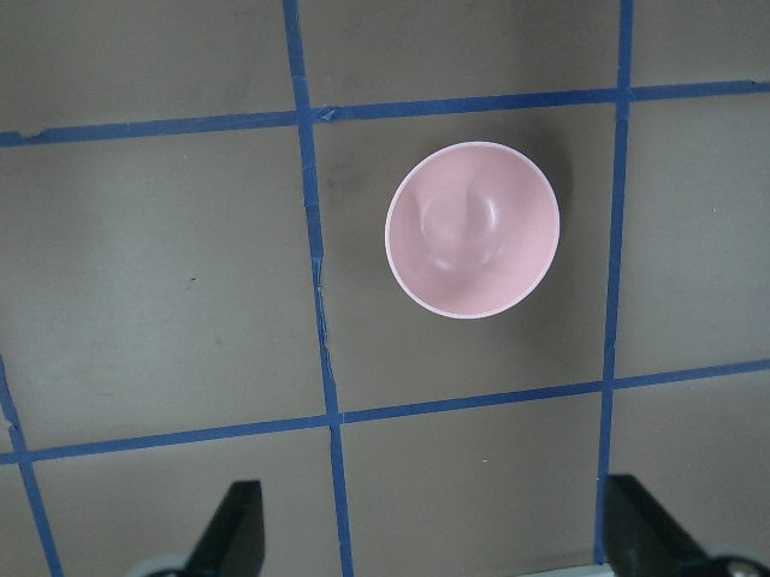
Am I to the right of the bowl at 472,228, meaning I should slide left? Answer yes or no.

No.

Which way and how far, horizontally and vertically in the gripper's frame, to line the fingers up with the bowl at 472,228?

Right by 5 centimeters, up by 8 centimeters.

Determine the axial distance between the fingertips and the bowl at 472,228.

27 centimeters.

